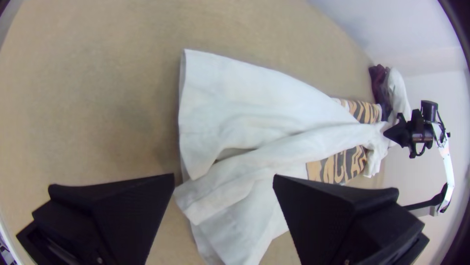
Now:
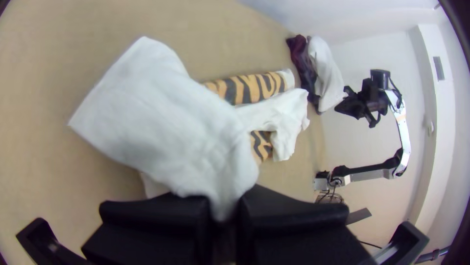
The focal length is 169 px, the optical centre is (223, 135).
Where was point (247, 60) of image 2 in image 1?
[344, 84]
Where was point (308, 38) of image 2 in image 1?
[386, 68]
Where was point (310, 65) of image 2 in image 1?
[387, 98]
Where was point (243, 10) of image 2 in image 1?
[338, 32]
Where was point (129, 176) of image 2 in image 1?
hidden
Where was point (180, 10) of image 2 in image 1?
[295, 21]
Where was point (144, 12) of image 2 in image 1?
[266, 13]
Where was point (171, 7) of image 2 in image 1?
[287, 15]
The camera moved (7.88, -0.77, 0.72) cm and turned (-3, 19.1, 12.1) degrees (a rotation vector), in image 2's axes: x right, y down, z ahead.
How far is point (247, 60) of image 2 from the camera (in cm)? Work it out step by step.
Same point in image 1: (344, 84)
Lens distortion: too large to triangulate
Depth: about 35.1 cm
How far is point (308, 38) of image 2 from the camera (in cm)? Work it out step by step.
Same point in image 1: (386, 68)
Lens distortion: too large to triangulate
Depth: about 55.9 cm
